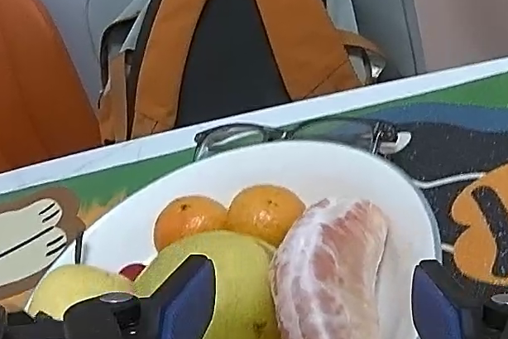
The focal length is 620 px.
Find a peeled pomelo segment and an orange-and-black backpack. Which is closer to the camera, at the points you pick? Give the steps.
Peeled pomelo segment: pixel (326, 261), depth ≈ 21.4 cm
Orange-and-black backpack: pixel (248, 25), depth ≈ 66.8 cm
Comparison: 21.4 < 66.8
Closer: peeled pomelo segment
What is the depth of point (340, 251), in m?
0.221
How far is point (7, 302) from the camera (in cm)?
36.1
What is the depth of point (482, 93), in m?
0.366
